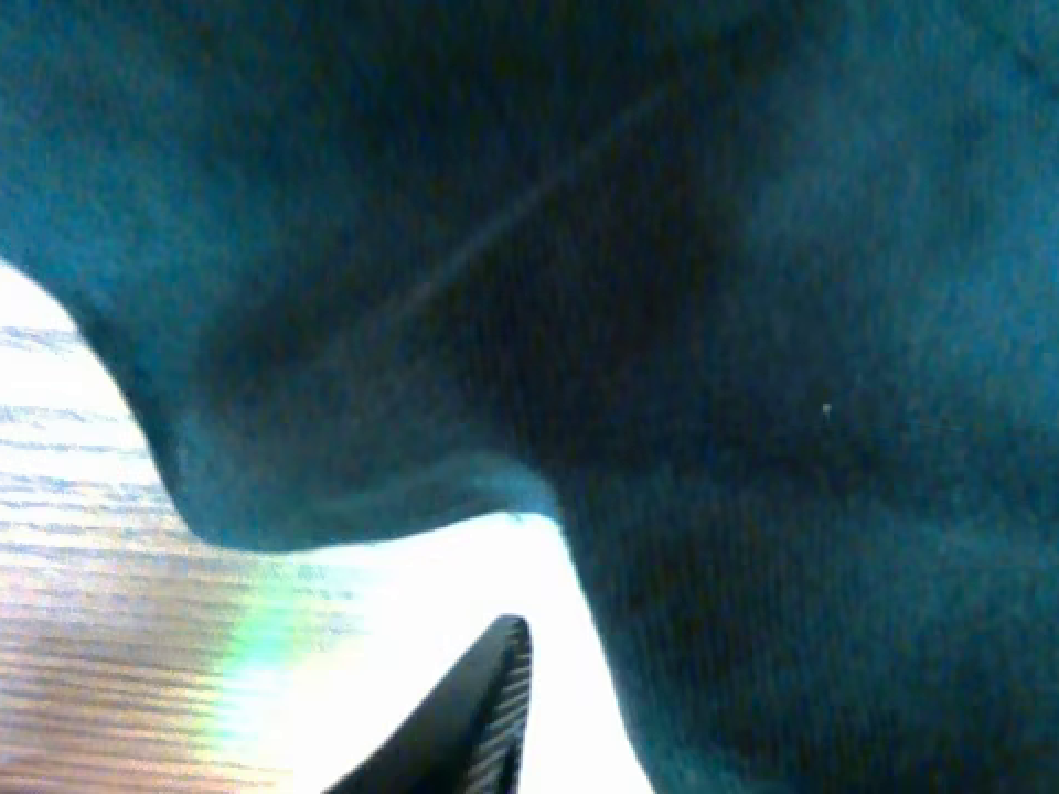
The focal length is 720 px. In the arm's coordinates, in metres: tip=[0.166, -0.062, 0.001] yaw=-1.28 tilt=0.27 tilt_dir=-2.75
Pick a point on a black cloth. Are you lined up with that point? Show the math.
Black cloth: at (795, 287)
Spot straight below the gripper: (605, 565)
Offset right in the picture ≈ 0.019 m
Offset up in the picture ≈ 0.049 m
Picture right, in the arm's axes = (cos(yaw), sin(yaw)) = (cos(-1.28), sin(-1.28)) = (0.287, -0.958)
Picture up, in the arm's axes = (-sin(yaw), cos(yaw)) = (0.958, 0.287)
Move = offset right × picture right + offset up × picture up = 0.019 × (0.287, -0.958) + 0.049 × (0.958, 0.287) = (0.052, -0.004) m
New position = tip + move = (0.166, -0.062) + (0.052, -0.004) = (0.218, -0.066) m
Distance to move = √(0.052² + (-0.004)²) = 0.052 m
Lined up (within 0.02 m)? 0.052 ≥ 0.02, so no
